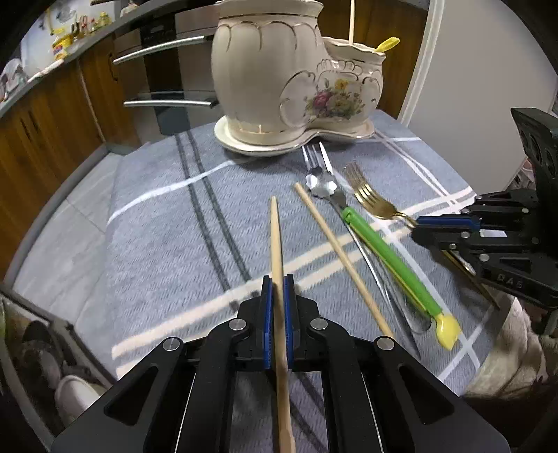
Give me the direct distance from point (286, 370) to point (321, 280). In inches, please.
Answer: I get 2.4 in.
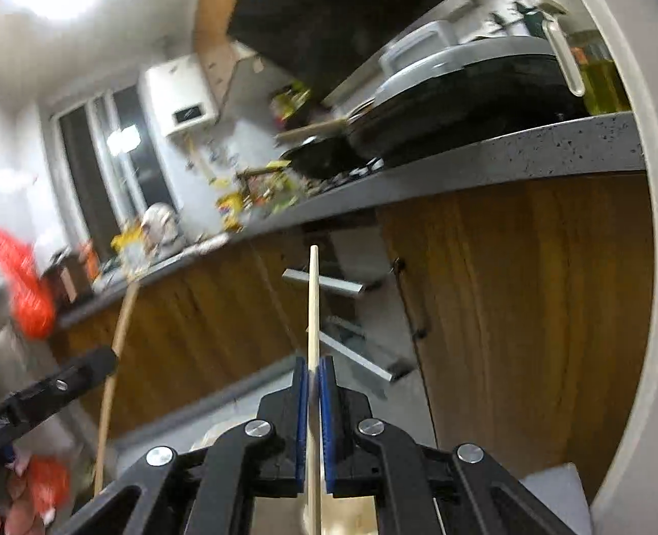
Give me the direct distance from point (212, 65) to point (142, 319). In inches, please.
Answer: I get 57.0 in.
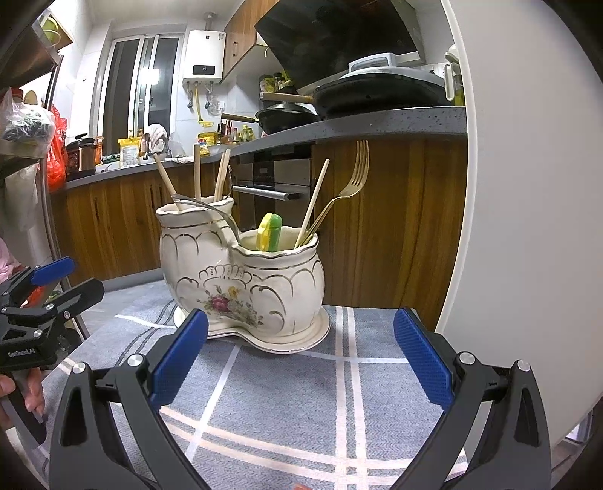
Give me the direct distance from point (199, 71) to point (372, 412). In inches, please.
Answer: I get 87.4 in.
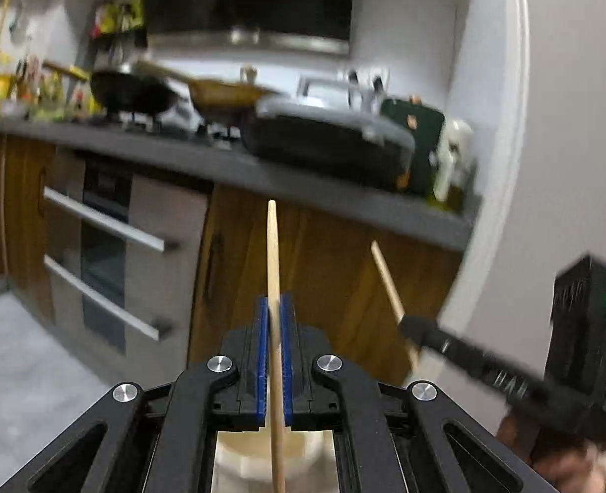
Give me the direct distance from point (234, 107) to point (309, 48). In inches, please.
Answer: I get 17.4 in.
